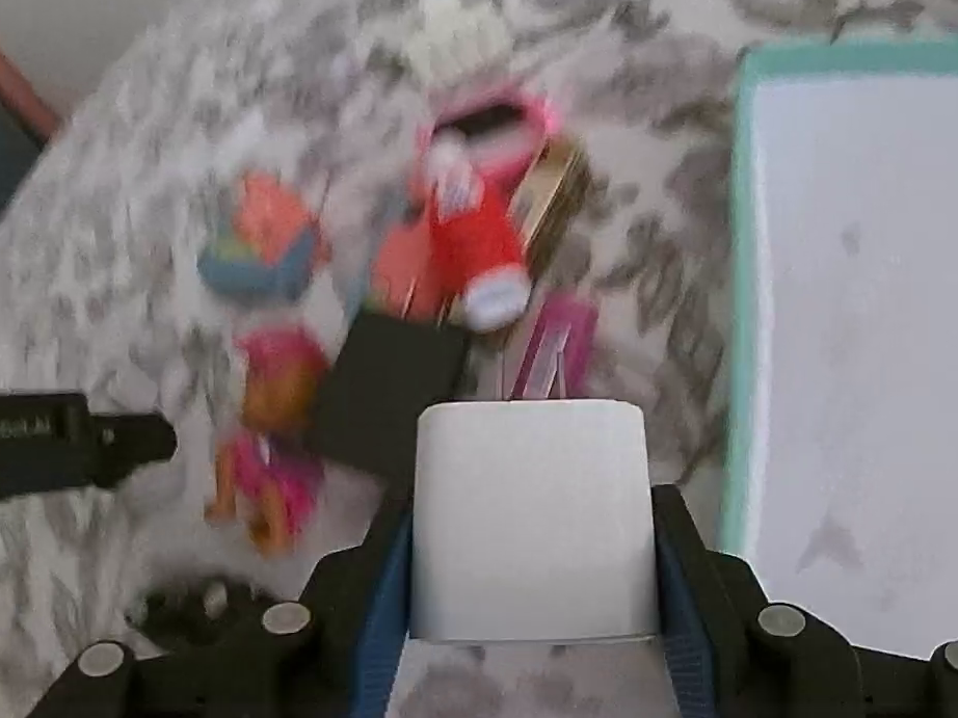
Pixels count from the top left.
1. After turning the picture upside down, would the red glue bottle seen at x=476, y=251 end up nearer the bottom edge than the white plug-in charger seen at x=534, y=496?
yes
2. Scanning the photo from top to bottom, which of the red glue bottle seen at x=476, y=251 or the white plug-in charger seen at x=534, y=496 would you reach last?
the white plug-in charger
3. Does reaching the red glue bottle seen at x=476, y=251 with the camera take a longer move than reaching the white plug-in charger seen at x=534, y=496?
yes
